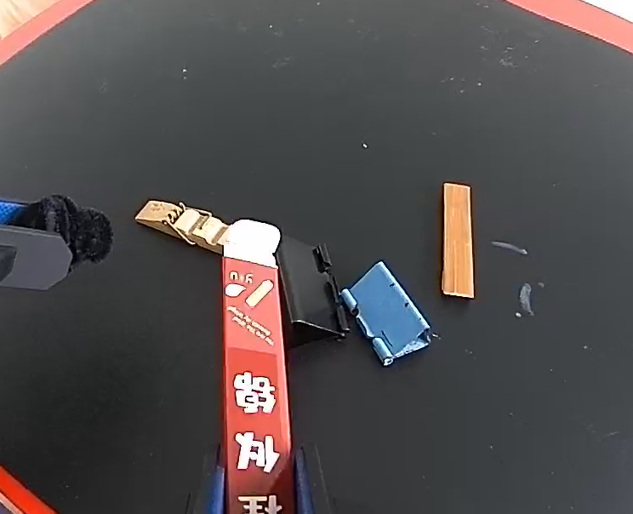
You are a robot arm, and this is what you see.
### The spot at <595, 322> is how far from the camera? Roughly is fine. Spell it out.
Nineteen centimetres

### Compute the depth difference, the spot at <145, 297> minus the spot at <608, 457>. Roughly is fine. Spell it out.
Four centimetres

### How far away does the spot at <324, 458> sit from the point where this was shot? Roughly is fine. Spell it out.
Sixteen centimetres

